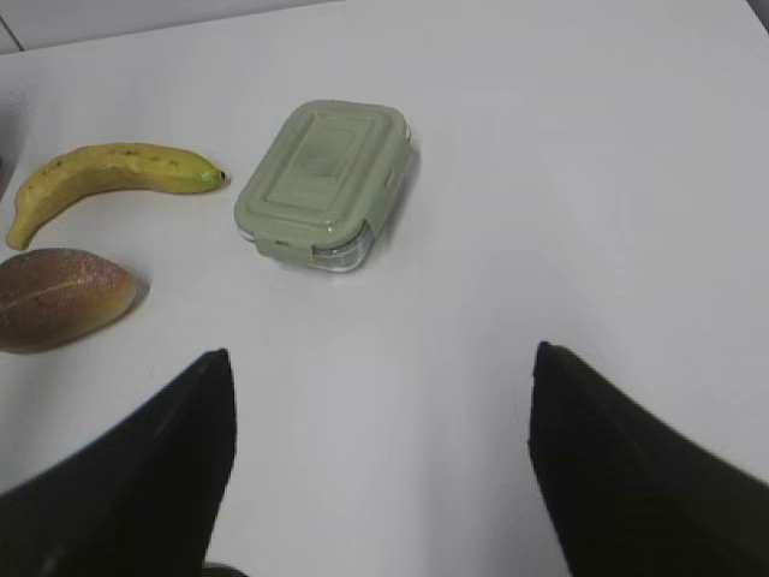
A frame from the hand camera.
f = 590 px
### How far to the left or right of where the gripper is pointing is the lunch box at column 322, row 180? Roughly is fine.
Left by 4 centimetres

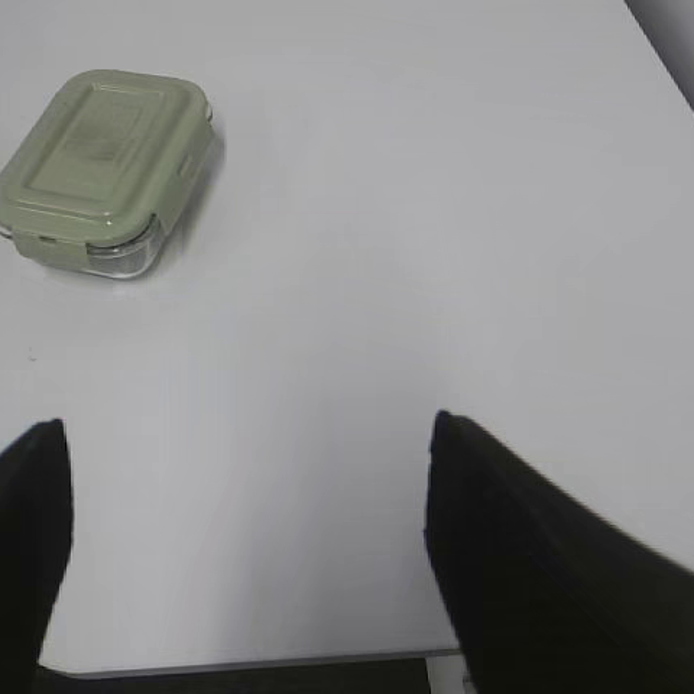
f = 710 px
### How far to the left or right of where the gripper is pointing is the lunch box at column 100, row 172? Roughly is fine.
Left by 8 centimetres

